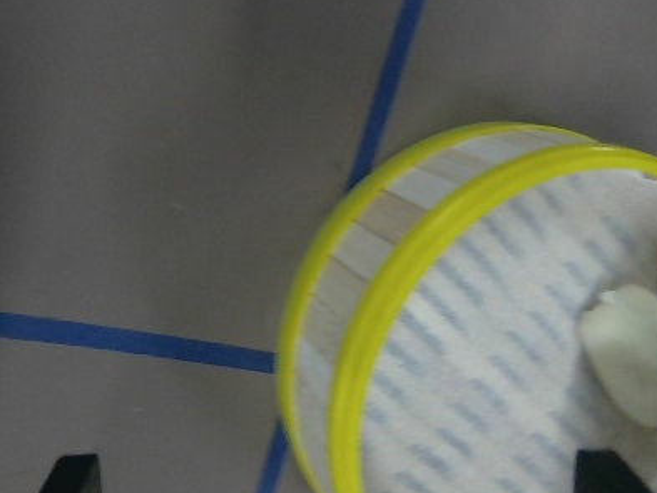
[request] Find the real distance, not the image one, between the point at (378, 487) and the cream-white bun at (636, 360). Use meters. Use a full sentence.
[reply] Taking depth into account, the point at (378, 487) and the cream-white bun at (636, 360) are 0.119 m apart.
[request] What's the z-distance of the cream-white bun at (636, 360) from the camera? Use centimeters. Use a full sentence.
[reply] The camera sees the cream-white bun at (636, 360) at a depth of 33.6 cm.
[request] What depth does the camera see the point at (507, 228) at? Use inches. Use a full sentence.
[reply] The point at (507, 228) sits 12.5 in from the camera.
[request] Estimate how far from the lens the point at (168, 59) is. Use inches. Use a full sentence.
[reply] The point at (168, 59) lies at roughly 11.3 in from the camera.
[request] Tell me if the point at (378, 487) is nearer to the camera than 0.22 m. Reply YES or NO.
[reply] NO
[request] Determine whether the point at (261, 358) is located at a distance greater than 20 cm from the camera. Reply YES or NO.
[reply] YES
